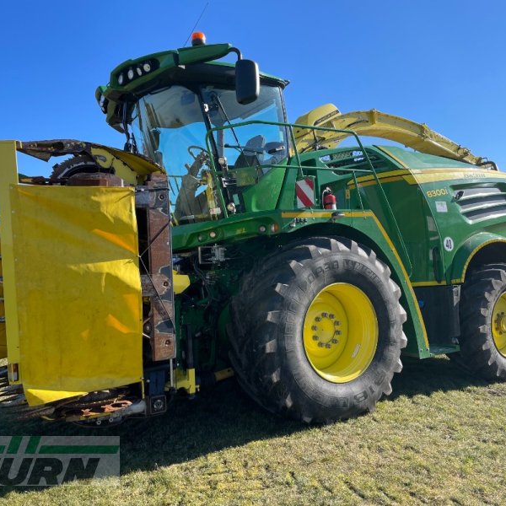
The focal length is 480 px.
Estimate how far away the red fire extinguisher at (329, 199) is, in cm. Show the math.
Endpoints: (329, 187), (329, 209)
Actual size ≈ 20.6 cm
Apparent size = 209 − 187 = 22 px
Distance from the camera = focal length × actual size ÷ apparent size = 480 × 20.6 ÷ 22 = 449.5 cm
